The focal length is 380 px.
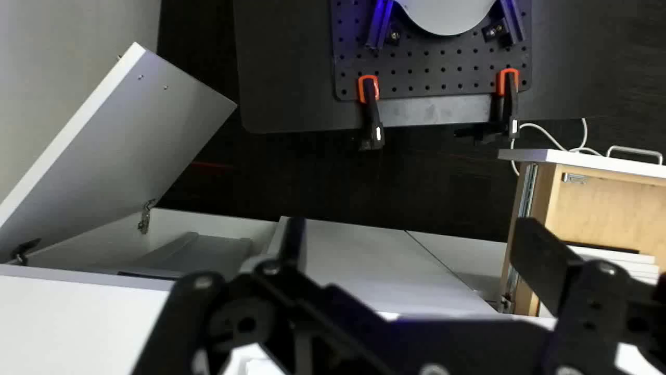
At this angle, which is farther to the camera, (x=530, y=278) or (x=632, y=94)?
(x=632, y=94)

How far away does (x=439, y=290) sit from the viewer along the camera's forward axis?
68.5 cm

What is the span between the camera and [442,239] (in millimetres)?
1198

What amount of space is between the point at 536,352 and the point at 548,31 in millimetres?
621

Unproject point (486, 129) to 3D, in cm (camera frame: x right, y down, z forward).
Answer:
(24.3, -9.6, 61.2)

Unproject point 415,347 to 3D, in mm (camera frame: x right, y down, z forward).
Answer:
(16, 31, 76)

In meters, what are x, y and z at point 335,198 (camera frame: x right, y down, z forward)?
(0.003, 0.030, 1.310)

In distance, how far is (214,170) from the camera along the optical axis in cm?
127.1

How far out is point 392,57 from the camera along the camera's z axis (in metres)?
0.554

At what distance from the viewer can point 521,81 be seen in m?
0.566

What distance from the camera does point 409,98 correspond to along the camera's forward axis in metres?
0.560

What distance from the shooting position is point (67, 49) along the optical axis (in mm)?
718

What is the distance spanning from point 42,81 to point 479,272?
93.1 centimetres

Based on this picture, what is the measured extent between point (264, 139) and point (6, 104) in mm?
751

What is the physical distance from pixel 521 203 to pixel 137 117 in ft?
2.088

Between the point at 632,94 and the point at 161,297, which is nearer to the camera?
the point at 161,297

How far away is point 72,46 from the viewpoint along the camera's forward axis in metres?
0.733

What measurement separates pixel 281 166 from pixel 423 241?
0.525 meters

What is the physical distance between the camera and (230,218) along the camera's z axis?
1.174m

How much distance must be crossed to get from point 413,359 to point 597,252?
0.768m

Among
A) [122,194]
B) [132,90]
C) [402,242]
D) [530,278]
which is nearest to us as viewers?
[530,278]

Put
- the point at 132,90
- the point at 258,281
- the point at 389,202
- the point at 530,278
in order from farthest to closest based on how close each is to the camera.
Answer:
1. the point at 389,202
2. the point at 132,90
3. the point at 530,278
4. the point at 258,281

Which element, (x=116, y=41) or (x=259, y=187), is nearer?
(x=116, y=41)
